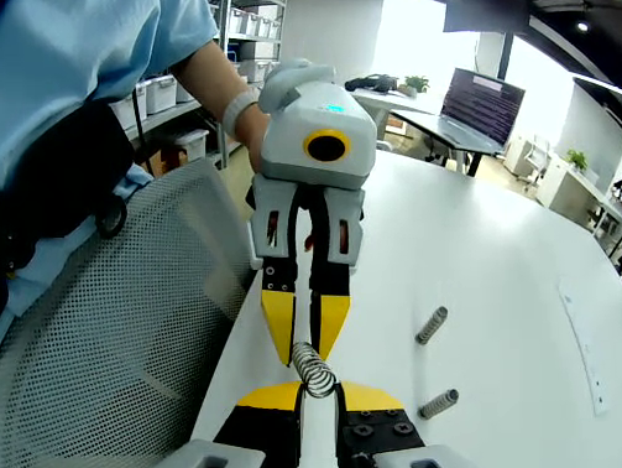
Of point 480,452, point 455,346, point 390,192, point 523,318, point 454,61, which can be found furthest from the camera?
point 454,61

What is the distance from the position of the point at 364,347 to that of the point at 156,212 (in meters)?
0.261

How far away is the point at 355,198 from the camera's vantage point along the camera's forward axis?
0.639ft

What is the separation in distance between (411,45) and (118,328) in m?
4.470

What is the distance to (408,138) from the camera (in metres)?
3.777

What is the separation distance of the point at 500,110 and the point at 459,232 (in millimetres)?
563

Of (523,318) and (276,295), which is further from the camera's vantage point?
(523,318)

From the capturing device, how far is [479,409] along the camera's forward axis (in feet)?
0.648

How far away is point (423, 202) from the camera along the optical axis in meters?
0.528

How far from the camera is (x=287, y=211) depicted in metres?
0.181

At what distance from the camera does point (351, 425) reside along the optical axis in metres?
0.070

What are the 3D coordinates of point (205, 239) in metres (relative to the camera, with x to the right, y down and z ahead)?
(-0.126, 0.005, 0.298)

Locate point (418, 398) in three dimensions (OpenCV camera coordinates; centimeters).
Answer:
(11.1, 16.6, 21.4)

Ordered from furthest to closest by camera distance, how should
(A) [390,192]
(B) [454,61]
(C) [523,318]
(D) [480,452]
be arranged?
1. (B) [454,61]
2. (A) [390,192]
3. (C) [523,318]
4. (D) [480,452]

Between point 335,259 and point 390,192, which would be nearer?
point 335,259

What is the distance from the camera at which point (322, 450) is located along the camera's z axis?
0.172 m

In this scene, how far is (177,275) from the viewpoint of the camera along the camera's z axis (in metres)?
0.254

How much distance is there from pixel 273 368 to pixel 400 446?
0.203 metres

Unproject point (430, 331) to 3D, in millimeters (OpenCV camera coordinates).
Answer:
(132, 104, 251)

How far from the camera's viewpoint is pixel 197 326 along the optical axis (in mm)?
264

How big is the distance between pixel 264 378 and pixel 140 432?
141 millimetres

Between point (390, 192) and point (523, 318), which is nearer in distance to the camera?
point (523, 318)

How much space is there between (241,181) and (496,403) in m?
2.253
